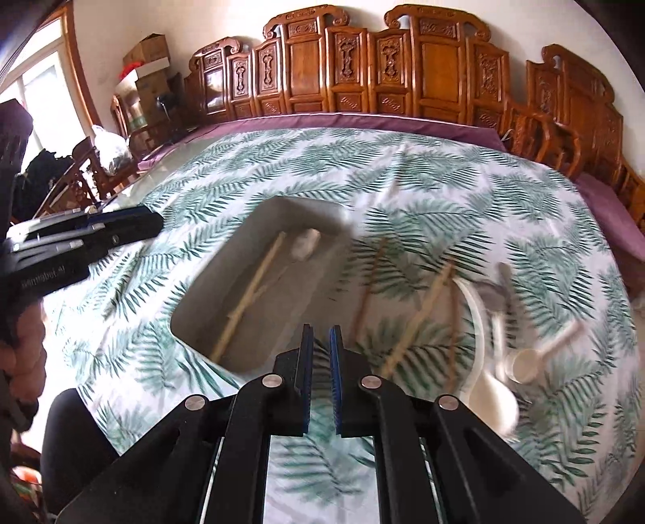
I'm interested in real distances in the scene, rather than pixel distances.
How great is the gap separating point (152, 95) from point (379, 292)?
208.3cm

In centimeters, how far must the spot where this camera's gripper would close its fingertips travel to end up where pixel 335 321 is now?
11.3

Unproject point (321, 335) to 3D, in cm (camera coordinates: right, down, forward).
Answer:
(0.1, 6.0, 23.3)

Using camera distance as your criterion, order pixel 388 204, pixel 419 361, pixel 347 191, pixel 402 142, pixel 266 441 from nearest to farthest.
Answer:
pixel 266 441, pixel 419 361, pixel 388 204, pixel 347 191, pixel 402 142

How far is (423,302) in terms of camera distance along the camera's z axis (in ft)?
0.787

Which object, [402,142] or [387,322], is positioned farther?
[402,142]

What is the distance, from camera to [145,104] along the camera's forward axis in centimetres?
114.9

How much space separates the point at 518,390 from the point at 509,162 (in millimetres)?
521

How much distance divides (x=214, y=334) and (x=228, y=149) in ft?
1.900

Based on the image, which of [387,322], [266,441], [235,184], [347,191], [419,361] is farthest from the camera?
[235,184]

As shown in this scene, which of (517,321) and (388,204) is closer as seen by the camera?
(517,321)

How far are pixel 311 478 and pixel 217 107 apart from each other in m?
1.910

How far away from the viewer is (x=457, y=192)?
0.354 meters

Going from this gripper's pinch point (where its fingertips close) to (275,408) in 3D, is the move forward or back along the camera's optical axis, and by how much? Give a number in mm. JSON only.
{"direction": "back", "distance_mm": 59}

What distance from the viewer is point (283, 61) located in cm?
101.0

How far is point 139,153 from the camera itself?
1.215m

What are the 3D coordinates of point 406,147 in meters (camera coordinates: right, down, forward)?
(0.191, -0.278, 0.479)

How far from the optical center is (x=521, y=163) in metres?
0.417

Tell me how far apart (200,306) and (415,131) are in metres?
0.962

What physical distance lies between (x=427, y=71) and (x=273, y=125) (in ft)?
2.651

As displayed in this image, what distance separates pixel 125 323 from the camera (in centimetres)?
26.9

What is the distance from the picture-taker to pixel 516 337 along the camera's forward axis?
193 millimetres

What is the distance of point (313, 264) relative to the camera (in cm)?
28.7

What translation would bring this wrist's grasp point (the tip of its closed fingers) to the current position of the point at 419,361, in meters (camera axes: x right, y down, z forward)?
(0.088, 0.044, 0.072)

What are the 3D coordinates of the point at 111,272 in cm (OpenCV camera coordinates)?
(-40.0, 0.0, 34.9)

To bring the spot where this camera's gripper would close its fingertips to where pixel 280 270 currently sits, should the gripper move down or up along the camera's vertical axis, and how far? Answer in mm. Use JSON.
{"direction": "up", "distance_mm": 38}
